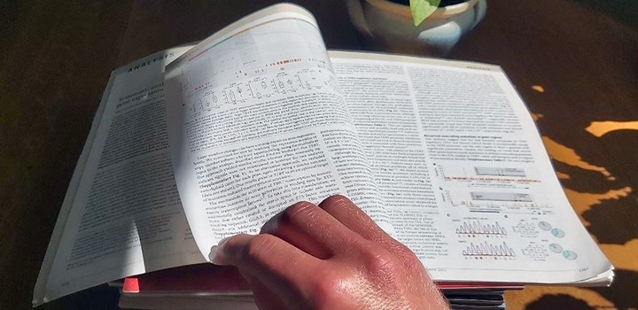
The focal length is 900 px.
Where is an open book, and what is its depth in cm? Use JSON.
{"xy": [312, 146], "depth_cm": 71.6}
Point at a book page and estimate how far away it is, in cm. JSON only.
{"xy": [463, 172], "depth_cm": 76.9}
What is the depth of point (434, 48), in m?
0.896
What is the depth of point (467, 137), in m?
0.805
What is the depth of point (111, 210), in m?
0.708
